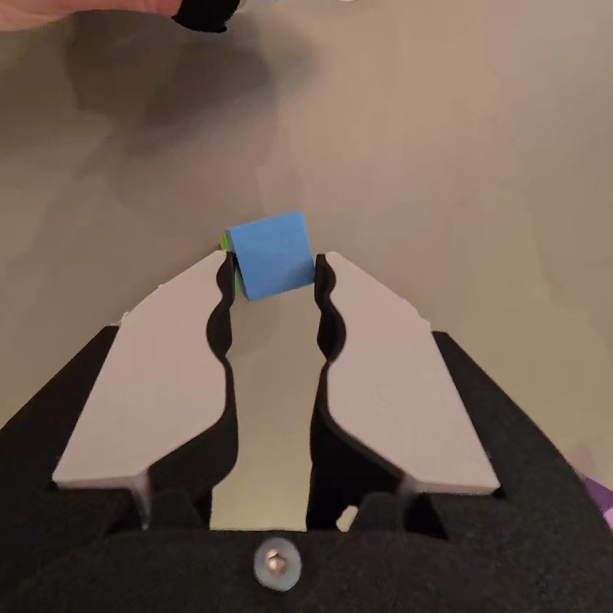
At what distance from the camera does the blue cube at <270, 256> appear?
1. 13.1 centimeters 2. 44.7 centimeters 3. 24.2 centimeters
1.
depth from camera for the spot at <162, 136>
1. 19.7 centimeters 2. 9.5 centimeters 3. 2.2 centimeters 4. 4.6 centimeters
1.
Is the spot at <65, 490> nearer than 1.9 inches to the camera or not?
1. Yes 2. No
2.
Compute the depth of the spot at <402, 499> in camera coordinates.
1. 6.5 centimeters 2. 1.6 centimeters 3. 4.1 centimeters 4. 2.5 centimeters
1.
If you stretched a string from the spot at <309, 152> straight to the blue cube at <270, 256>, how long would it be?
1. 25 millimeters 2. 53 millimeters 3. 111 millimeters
3.
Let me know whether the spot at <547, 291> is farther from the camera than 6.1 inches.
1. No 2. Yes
2.
